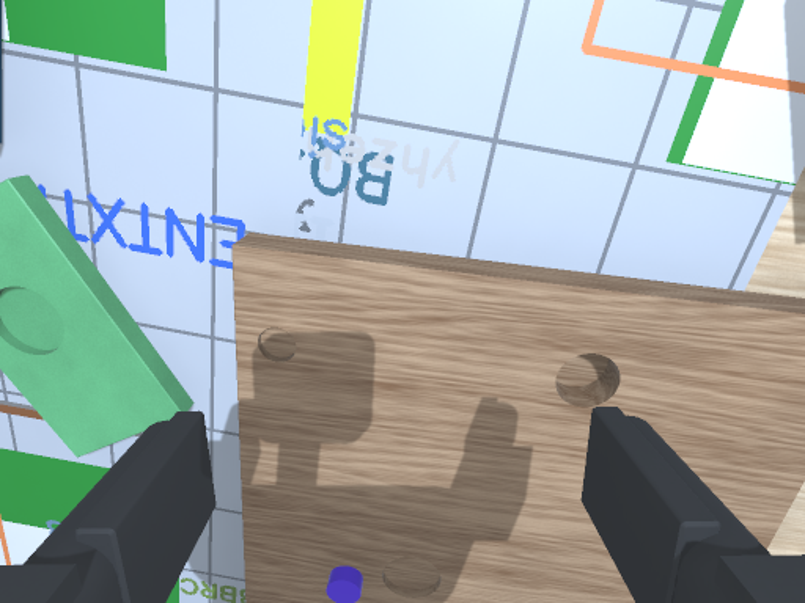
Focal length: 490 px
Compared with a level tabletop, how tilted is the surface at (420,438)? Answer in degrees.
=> 0°
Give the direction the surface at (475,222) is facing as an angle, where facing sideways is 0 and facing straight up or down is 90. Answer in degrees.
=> 90°
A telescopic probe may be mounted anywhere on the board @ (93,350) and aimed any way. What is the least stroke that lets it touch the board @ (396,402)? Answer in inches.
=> 1 in
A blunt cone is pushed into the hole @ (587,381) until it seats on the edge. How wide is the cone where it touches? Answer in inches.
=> 1 in
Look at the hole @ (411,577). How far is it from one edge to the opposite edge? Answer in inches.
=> 1 in
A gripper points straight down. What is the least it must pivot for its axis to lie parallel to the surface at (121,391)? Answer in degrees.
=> 90°
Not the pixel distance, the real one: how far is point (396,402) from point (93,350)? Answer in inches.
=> 5 in
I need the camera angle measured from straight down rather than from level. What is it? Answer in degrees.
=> 23°
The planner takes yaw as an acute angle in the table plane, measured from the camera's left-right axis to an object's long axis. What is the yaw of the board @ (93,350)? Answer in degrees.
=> 65°
